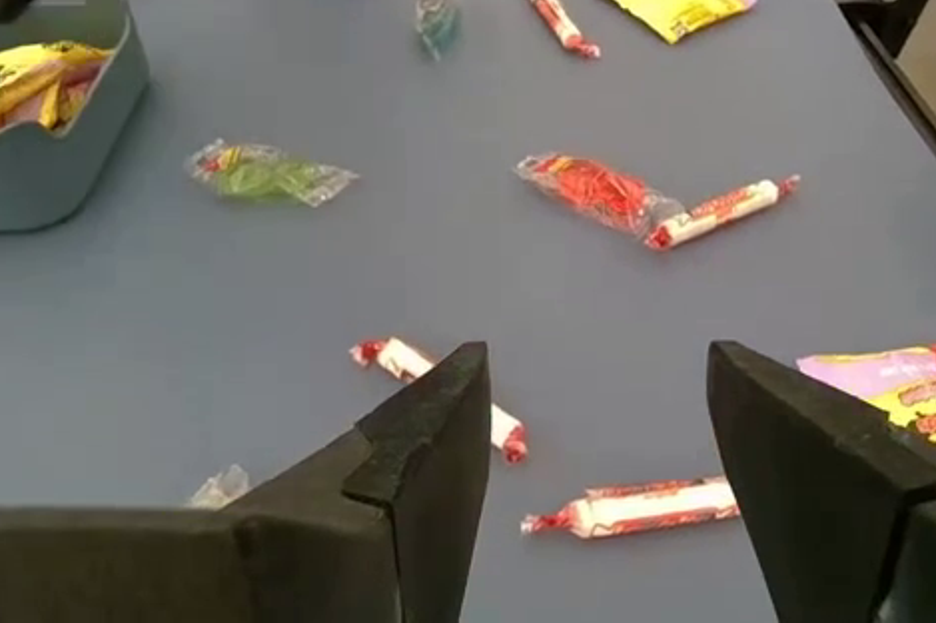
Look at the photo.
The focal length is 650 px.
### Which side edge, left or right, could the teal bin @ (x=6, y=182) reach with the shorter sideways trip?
Left

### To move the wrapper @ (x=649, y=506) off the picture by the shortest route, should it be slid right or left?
Right

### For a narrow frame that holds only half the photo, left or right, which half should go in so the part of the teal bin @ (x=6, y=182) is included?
Left

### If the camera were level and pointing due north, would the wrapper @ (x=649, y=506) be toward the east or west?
East

